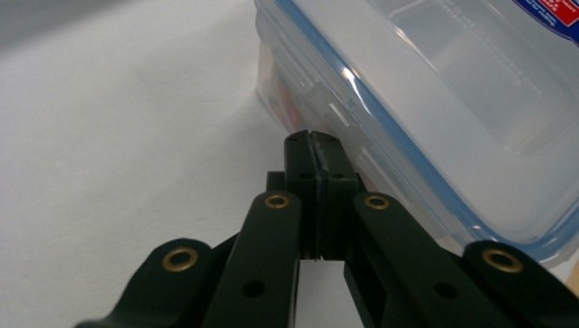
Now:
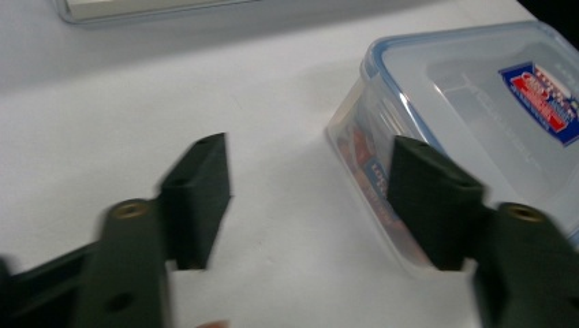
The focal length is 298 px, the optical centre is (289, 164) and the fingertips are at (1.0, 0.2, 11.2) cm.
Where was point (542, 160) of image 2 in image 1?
[546, 78]
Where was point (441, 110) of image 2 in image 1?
[387, 43]
